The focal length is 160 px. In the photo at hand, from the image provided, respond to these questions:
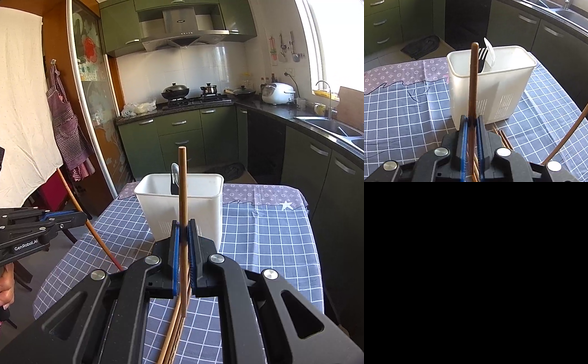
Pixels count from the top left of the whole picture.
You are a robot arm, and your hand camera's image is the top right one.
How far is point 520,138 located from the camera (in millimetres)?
338

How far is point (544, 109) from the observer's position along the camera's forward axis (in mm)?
403

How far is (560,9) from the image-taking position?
92.2 centimetres

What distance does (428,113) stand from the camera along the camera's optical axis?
0.36 m

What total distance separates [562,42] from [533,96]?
54.9 centimetres

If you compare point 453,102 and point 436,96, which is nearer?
point 453,102

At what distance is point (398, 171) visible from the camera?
0.06m

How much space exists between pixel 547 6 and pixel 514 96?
1.03m

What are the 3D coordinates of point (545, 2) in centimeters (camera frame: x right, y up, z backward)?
(55.1, 67.6, -104.7)

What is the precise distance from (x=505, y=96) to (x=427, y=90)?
20.9 centimetres

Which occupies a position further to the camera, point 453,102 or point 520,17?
point 520,17

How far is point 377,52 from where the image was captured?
156.5 cm

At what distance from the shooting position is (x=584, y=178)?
26.6 cm

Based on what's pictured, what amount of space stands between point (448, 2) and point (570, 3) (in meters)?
1.13

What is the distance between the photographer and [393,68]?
0.45 m

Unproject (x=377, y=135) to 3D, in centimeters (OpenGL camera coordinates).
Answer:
(-21.2, -10.1, -29.7)

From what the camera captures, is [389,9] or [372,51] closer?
[389,9]
